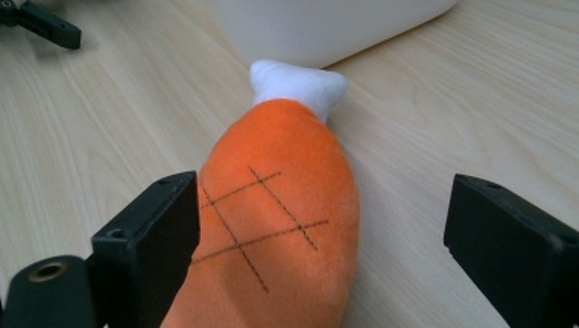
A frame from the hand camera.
- the drumstick near (272, 217) range from camera (cm): 12
- camera-to-pixel (351, 31) distance (cm): 20
- pixel (120, 126)/pixel (550, 167) farther from lens: pixel (120, 126)
- which farther pixel (236, 43) vs pixel (292, 302): pixel (236, 43)
- range pixel (351, 31) to the drumstick near (272, 217) (cm): 14
- pixel (553, 58) distance from lens (cm): 20
- camera depth of pixel (528, 20) (cm): 22
